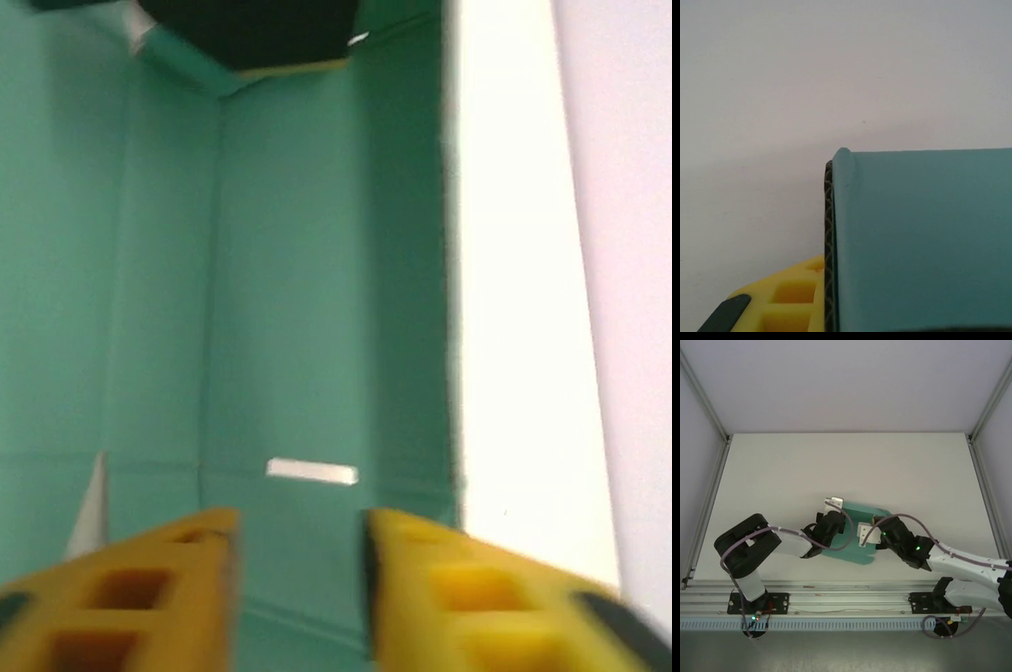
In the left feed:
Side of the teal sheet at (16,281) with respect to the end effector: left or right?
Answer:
left
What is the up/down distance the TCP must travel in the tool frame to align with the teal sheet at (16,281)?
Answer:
up 0.017 m
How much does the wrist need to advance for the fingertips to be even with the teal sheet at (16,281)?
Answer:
0.083 m
